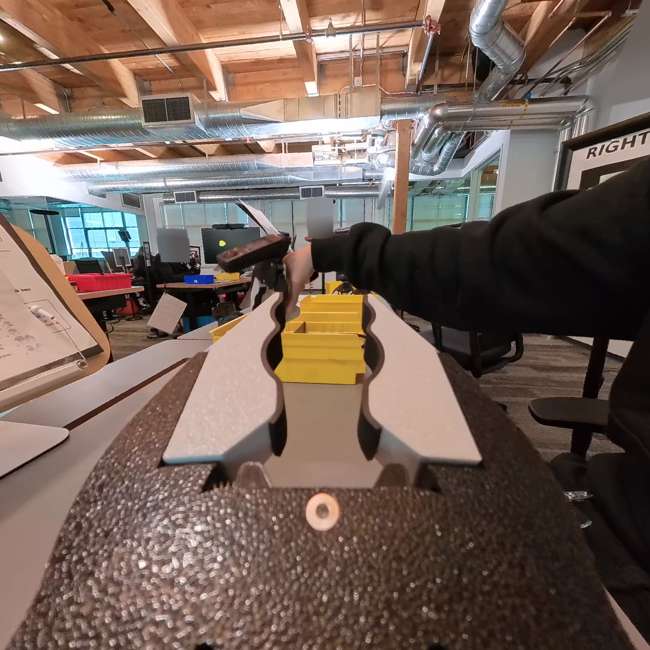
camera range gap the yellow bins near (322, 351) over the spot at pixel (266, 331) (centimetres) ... 39.3
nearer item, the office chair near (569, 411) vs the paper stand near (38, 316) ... paper stand
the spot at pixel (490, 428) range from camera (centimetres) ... 7.0
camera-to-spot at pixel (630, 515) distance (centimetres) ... 27.8
